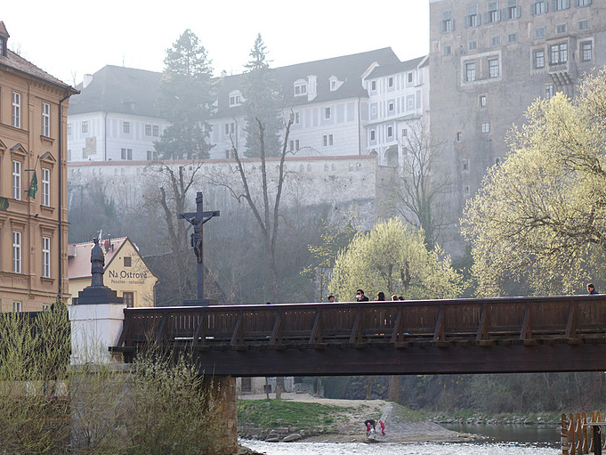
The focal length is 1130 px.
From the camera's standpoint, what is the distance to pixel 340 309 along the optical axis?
30.4 m

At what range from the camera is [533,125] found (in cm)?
5559

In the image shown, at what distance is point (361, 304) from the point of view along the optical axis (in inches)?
1186

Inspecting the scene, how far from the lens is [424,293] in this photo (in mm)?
69424

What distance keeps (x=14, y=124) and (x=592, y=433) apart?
105 ft

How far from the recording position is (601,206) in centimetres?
4403

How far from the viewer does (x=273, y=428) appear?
61918mm

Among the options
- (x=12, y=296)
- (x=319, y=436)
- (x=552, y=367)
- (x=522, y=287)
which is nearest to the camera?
(x=552, y=367)

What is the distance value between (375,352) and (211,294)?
165 feet

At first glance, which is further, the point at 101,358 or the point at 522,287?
the point at 522,287

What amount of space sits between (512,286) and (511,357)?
160ft

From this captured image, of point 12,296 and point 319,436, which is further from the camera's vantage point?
point 319,436

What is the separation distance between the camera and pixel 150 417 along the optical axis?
96.3 ft

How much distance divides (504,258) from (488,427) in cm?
2492

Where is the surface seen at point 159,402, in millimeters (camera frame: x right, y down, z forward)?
(-3745, 4560, 29378)

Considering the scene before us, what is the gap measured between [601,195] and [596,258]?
877 centimetres

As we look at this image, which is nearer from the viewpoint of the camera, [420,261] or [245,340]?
[245,340]

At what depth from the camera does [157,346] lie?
3079 centimetres

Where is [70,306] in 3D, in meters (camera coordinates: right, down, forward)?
(-6.63, 2.26, 32.06)

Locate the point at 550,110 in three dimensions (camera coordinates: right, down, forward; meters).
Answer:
(10.67, -5.03, 49.26)

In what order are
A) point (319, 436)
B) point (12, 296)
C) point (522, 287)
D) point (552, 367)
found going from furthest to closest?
point (522, 287) → point (319, 436) → point (12, 296) → point (552, 367)

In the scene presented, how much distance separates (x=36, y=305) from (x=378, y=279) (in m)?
25.5

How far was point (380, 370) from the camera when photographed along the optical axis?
29.9 meters
